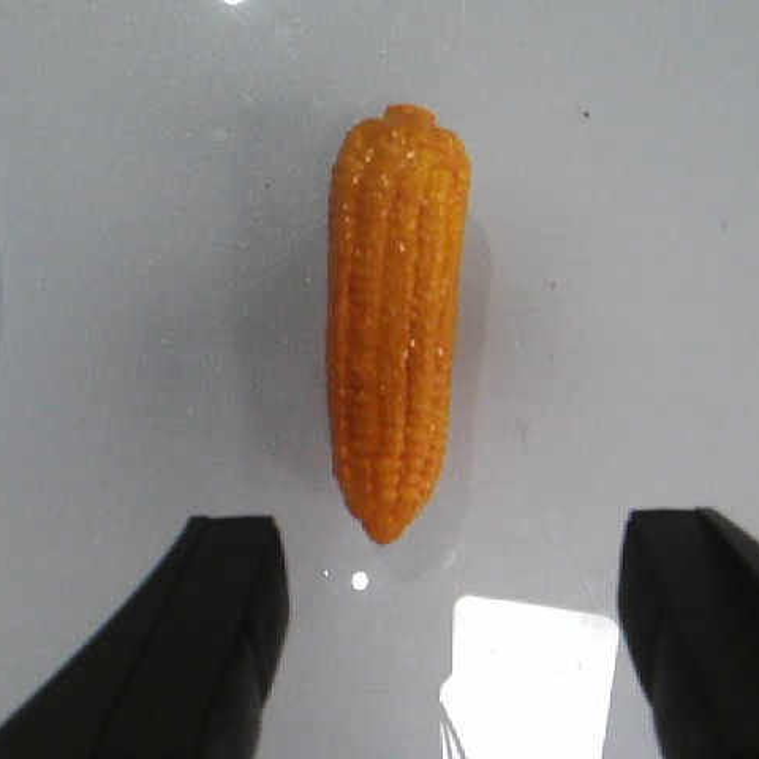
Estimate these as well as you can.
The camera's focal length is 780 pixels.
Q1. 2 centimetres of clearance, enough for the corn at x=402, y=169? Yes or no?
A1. No

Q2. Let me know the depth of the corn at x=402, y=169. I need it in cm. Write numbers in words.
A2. Twenty-four centimetres

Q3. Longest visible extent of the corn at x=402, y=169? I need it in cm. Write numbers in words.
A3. Fourteen centimetres

